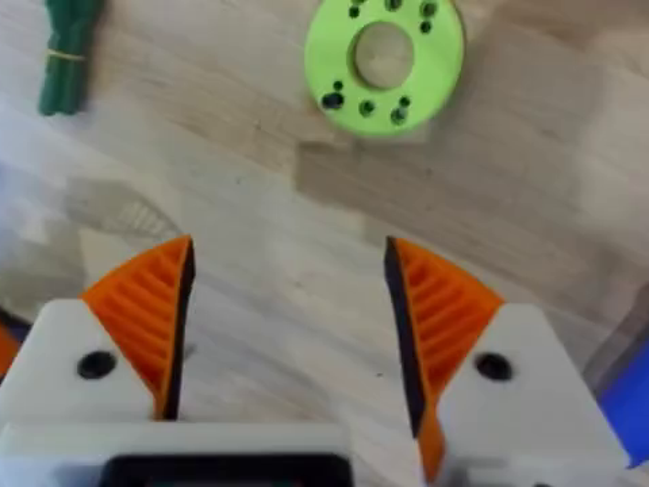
1. Would you say pixel (143, 61) lies more than 0.8 m from where the camera is? Yes or no?
no
2. Say which is nearer to the lens: pixel (575, 45) or pixel (403, 440).
pixel (575, 45)
3. From the camera, how far is pixel (323, 88)?
0.292 m
4. Pixel (367, 141) and pixel (12, 318): how much farther off is the second one?
0.129 m
5. Estimate the camera's range to pixel (484, 402).
0.107 m
6. How far off is pixel (484, 402) from pixel (143, 61)?
0.315 m
7. how far pixel (367, 141) from pixel (575, 45)
0.124 m
